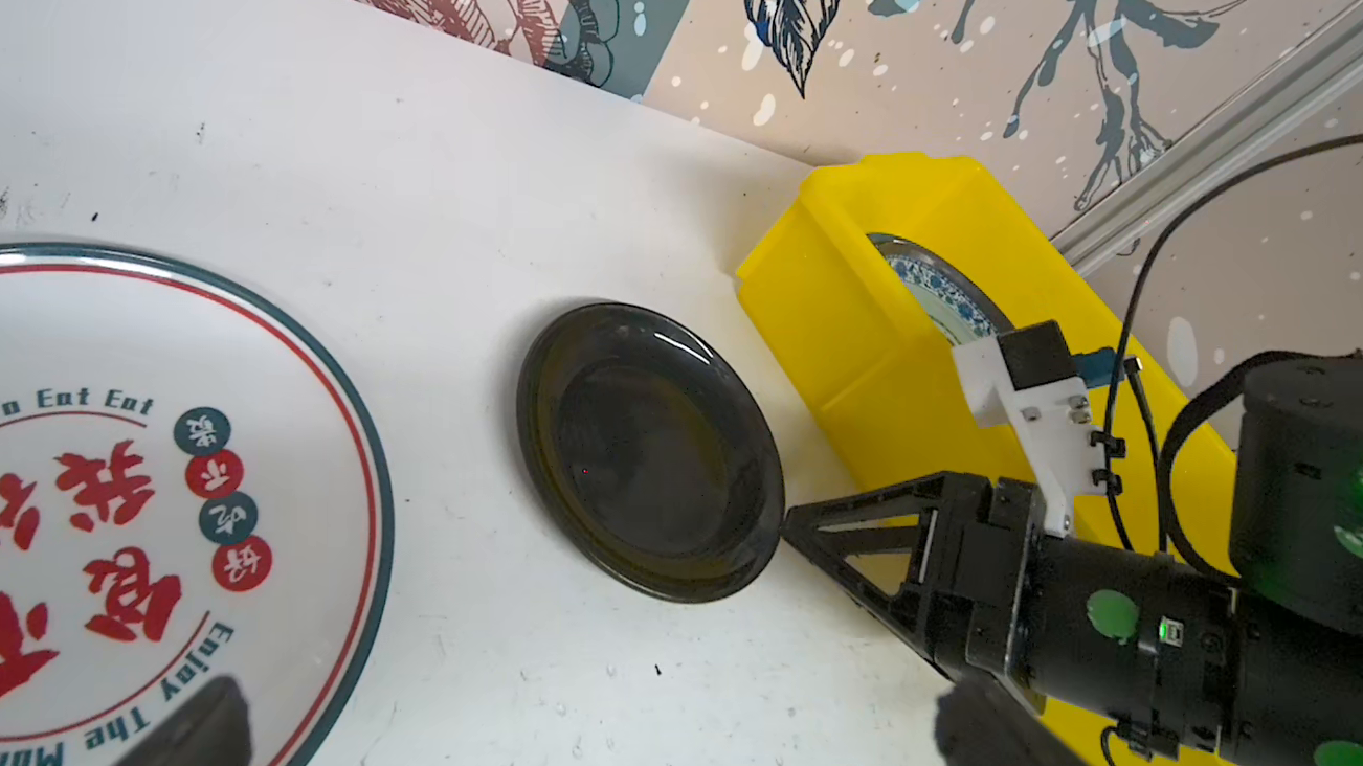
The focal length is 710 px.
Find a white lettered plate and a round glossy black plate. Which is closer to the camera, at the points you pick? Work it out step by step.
White lettered plate: at (6, 492), depth ≈ 22.2 cm
Round glossy black plate: at (648, 453), depth ≈ 35.9 cm
Depths: 22.2 < 35.9
Answer: white lettered plate
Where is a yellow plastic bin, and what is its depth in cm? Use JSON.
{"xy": [865, 357], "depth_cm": 41.0}
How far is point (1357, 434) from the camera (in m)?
0.192
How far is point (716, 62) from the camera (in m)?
0.569
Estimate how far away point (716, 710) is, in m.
0.299
